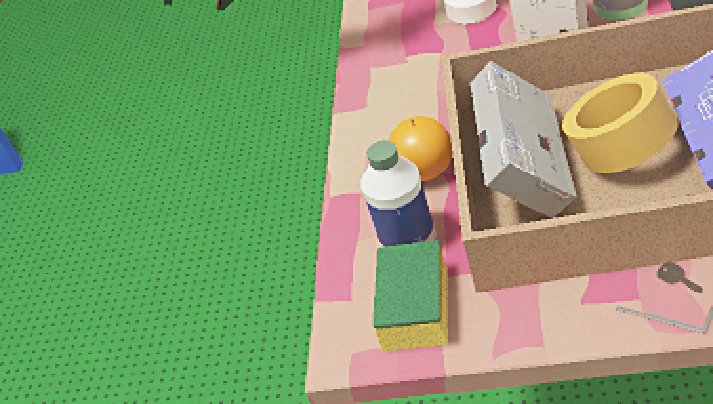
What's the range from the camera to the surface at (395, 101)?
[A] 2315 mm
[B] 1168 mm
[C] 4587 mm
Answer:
[B]
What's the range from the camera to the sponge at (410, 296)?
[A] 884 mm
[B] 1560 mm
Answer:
[A]
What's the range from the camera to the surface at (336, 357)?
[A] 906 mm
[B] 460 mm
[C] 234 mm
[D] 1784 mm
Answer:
[A]
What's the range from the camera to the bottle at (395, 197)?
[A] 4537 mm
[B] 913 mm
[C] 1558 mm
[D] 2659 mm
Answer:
[B]
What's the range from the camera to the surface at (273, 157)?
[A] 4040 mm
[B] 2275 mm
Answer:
[B]
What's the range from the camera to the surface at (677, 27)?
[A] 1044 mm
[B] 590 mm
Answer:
[A]
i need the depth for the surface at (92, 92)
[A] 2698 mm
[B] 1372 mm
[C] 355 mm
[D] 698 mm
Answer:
[A]
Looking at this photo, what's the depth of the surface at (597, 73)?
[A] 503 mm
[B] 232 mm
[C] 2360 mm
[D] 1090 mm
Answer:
[D]
